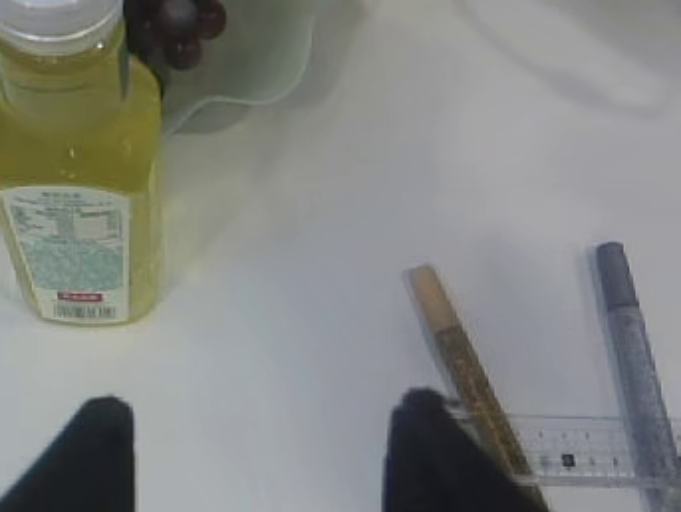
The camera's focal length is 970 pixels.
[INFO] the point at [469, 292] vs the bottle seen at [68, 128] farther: The point at [469, 292].
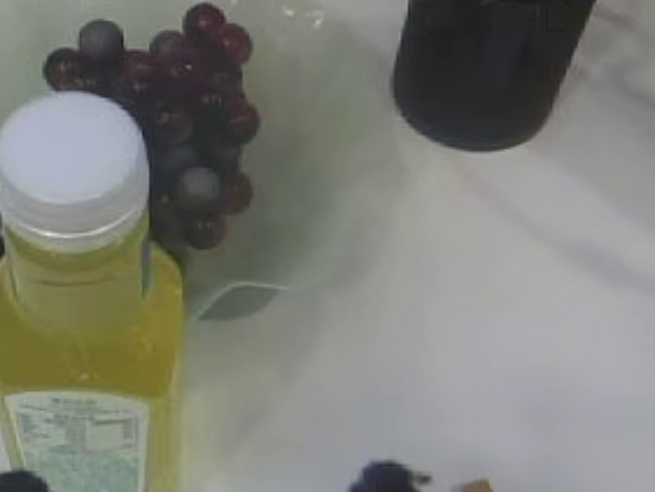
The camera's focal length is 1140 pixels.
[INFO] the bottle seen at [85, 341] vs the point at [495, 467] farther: The point at [495, 467].
